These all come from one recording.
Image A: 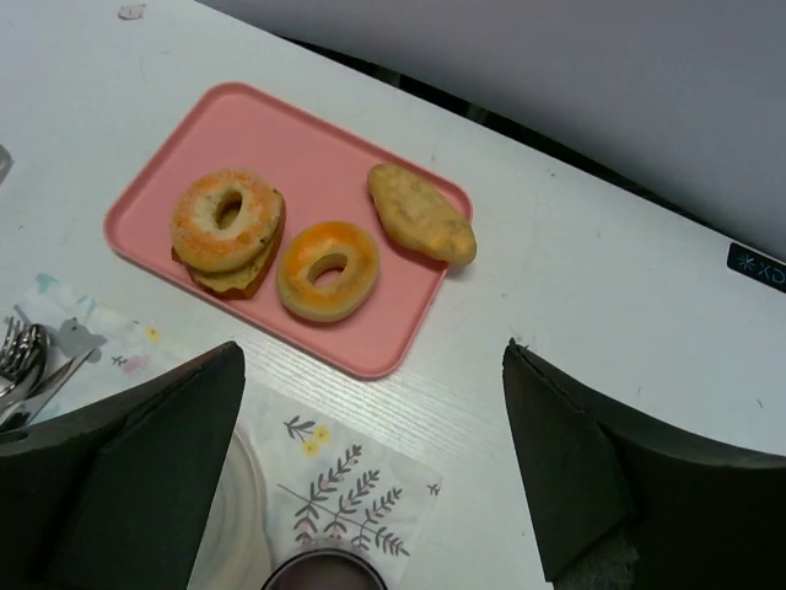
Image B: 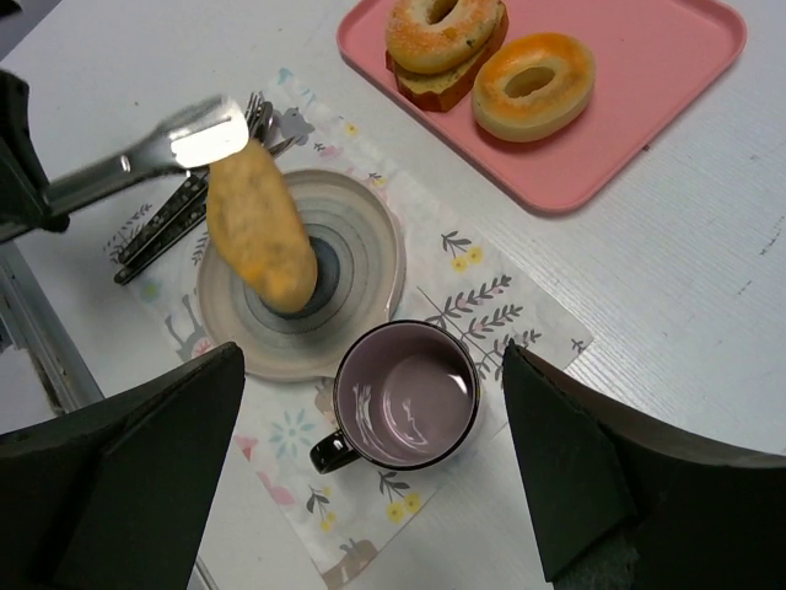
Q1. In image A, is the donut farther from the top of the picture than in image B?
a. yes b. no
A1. a. yes

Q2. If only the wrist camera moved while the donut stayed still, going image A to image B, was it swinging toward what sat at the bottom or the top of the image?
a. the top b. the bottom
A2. b. the bottom

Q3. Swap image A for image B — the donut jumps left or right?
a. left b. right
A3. b. right

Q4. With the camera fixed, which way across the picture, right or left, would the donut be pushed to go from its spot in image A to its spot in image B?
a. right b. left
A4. a. right

